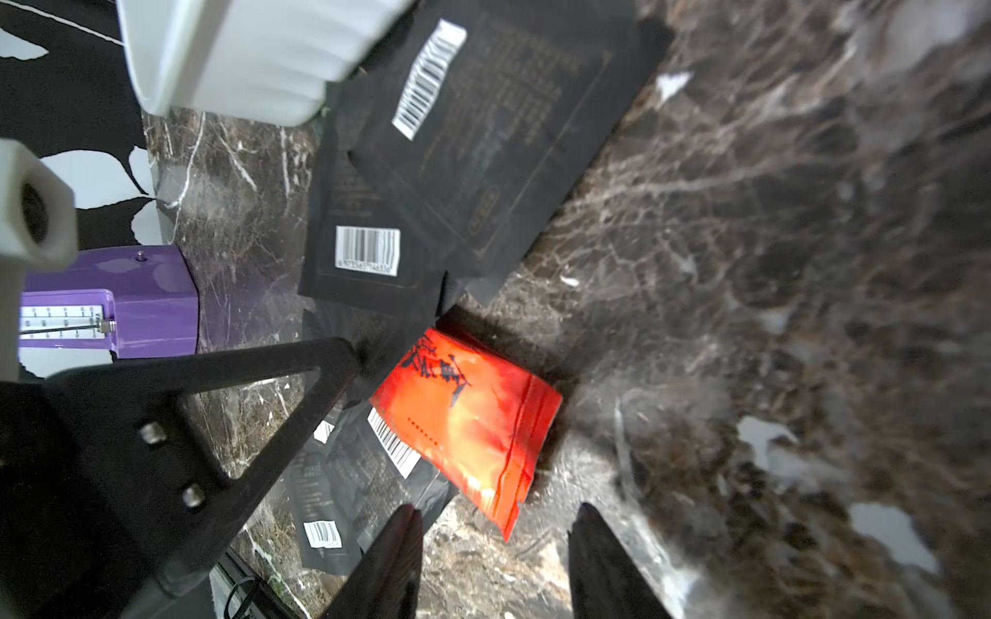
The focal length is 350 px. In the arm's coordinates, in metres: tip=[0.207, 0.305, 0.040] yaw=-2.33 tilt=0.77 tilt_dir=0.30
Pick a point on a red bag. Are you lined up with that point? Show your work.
Red bag: pixel (471, 423)
Spot straight below the gripper: (532, 483)
Gap right in the picture ≈ -0.021 m
Gap up in the picture ≈ 0.015 m
Picture right, in the arm's axes = (cos(yaw), sin(yaw)) = (cos(-2.33), sin(-2.33)) = (-0.688, -0.725)
Picture up, in the arm's axes = (-sin(yaw), cos(yaw)) = (0.725, -0.688)
Move = gap right * picture right + gap up * picture up = -0.021 * (-0.688, -0.725) + 0.015 * (0.725, -0.688) = (0.025, 0.005) m
New position = tip + move = (0.207, 0.305) + (0.025, 0.005) = (0.232, 0.310) m
Distance to move = sqrt(0.025^2 + 0.005^2) = 0.025 m
Lined up (within 0.02 m)? 0.025 >= 0.02, so no
